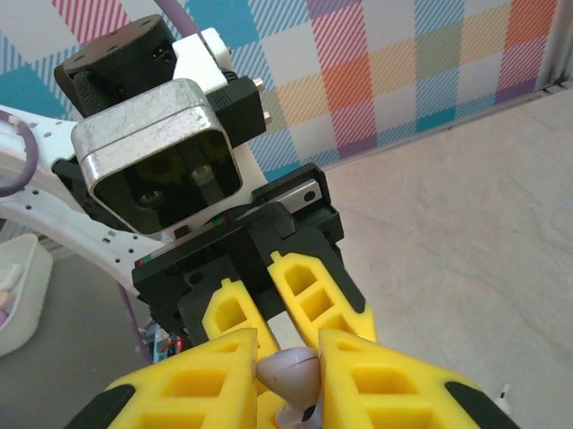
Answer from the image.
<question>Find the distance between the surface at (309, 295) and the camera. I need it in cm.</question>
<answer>12.6</answer>
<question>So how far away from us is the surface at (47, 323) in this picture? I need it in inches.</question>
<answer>24.6</answer>
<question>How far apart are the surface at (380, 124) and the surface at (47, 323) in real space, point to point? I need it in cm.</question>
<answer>74.1</answer>
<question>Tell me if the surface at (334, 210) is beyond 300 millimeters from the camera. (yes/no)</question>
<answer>no</answer>
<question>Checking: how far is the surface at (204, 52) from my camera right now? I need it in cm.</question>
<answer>12.1</answer>
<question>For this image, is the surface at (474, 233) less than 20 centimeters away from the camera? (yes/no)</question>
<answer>no</answer>
